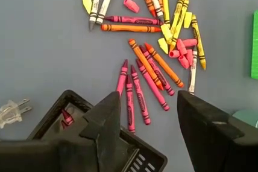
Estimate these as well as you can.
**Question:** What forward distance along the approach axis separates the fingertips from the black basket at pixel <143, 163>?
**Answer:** 0.106 m

